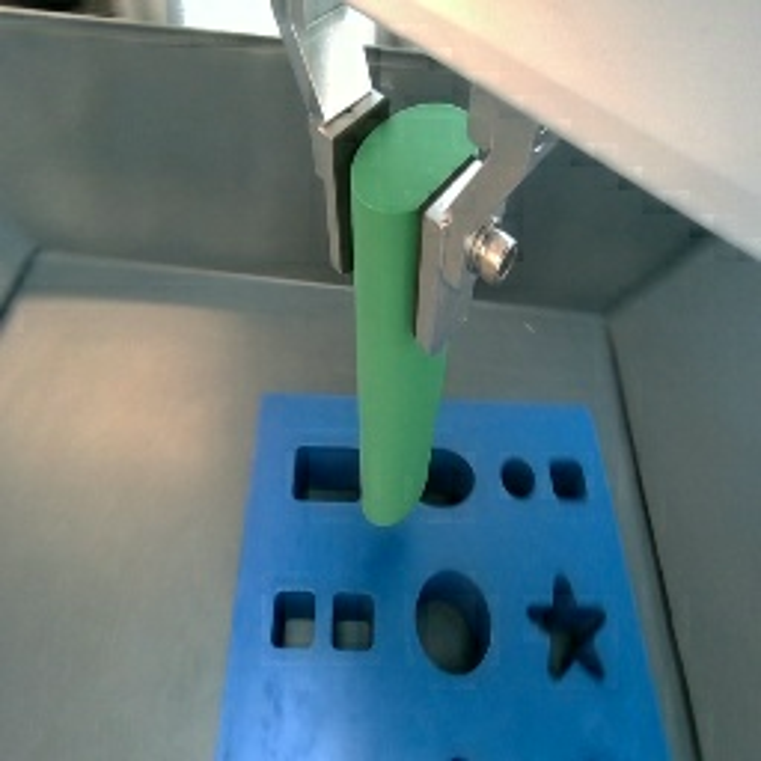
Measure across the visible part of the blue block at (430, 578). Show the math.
Actual size ~ 22.8 cm
Edge pixels: (239, 578), (625, 578)
Size in the image = 625 - 239 = 386 px
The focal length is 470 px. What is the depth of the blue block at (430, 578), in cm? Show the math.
Depth = focal length * actual size / size in the image = 470 * 22.8 / 386 = 27.8 cm
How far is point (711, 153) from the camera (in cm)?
6.1
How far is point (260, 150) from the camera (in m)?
0.370
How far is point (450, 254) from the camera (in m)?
0.115
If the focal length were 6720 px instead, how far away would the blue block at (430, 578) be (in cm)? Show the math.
Depth = focal length * actual size / size in the image = 6720 * 22.8 / 386 = 396.9 cm
